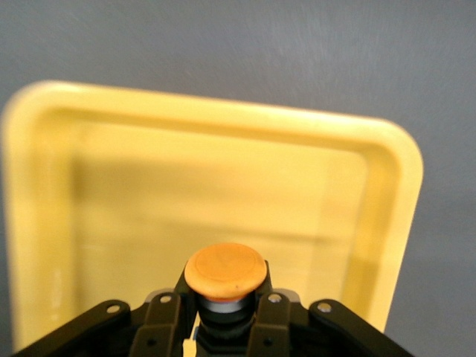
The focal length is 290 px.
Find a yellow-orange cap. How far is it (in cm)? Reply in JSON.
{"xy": [225, 271], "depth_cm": 13.0}
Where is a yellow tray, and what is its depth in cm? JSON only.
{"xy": [124, 180], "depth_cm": 21.4}
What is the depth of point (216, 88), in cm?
20.4
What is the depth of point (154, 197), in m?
0.22
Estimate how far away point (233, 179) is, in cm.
21.5
